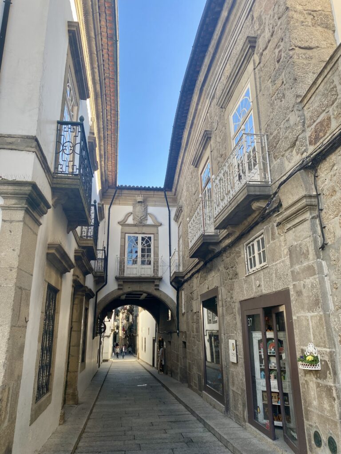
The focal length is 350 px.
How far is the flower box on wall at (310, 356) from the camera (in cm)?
364.6
